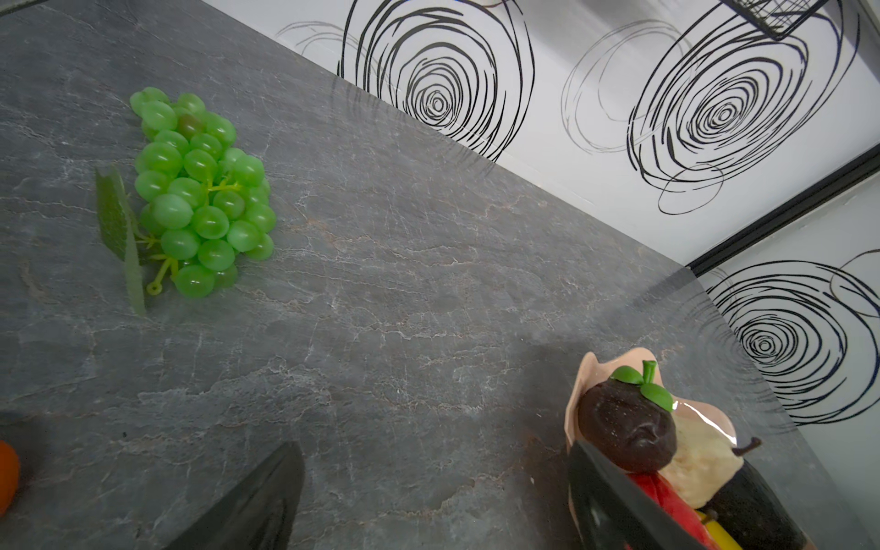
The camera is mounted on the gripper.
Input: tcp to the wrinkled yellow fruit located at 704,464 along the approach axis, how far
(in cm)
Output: 7.5 cm
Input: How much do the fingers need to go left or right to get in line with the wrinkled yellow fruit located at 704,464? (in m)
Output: Right 0.190 m
